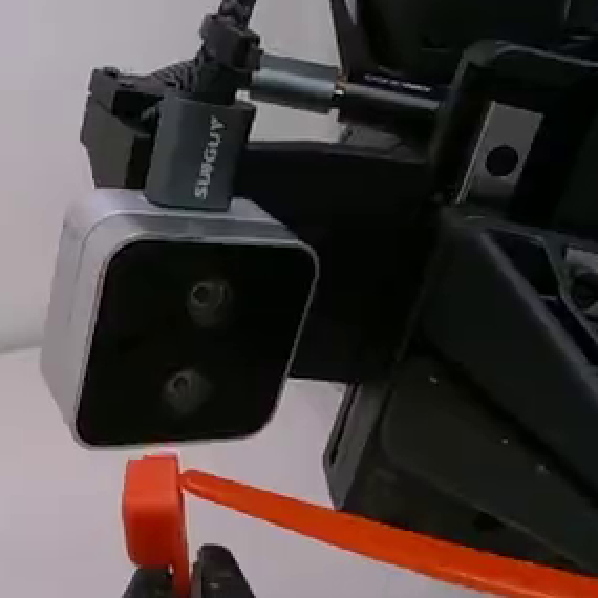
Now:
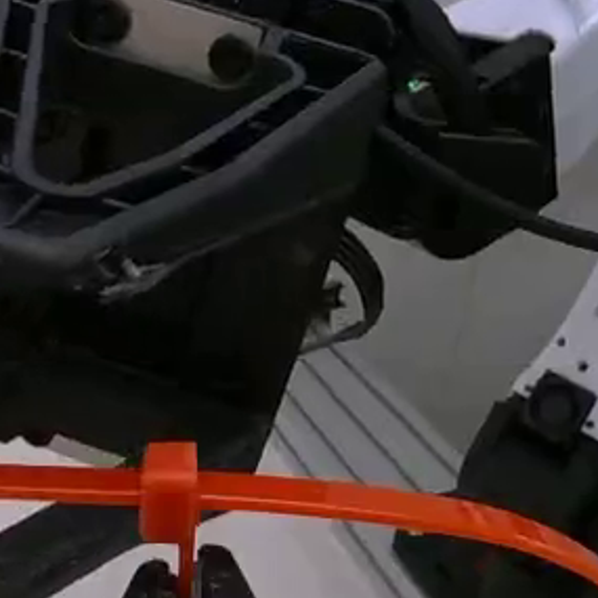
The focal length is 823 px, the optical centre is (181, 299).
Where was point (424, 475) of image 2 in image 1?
hidden
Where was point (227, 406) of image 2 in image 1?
moved
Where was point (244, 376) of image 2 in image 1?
moved
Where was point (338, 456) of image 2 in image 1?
hidden
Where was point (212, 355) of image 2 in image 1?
moved
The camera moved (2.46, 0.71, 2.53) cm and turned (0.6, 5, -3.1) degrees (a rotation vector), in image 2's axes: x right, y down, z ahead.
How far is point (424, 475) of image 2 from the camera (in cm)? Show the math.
Match in image 1: hidden, so can't triangulate
Depth ≈ 64.8 cm
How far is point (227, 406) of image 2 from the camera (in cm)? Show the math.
Match in image 1: it moved, so can't triangulate
Depth ≈ 15.9 cm
